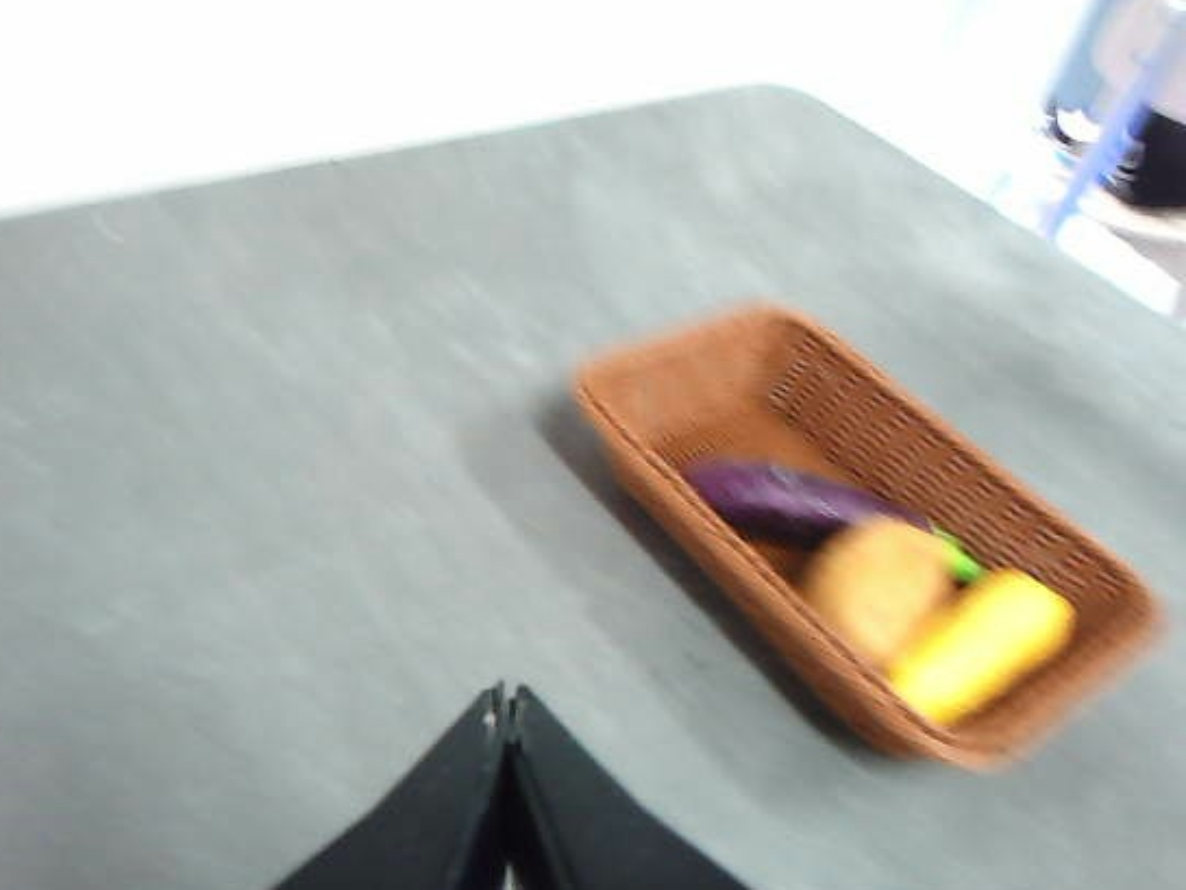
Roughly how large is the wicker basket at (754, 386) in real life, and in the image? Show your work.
True span: about 29.5 cm
Edge pixels: (617, 353), (1070, 711)
Apparent span = sqrt((1070 - 617)^2 + (711 - 353)^2) = 577 px
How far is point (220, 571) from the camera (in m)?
0.51
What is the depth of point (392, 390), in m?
0.63
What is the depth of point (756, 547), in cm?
57.3
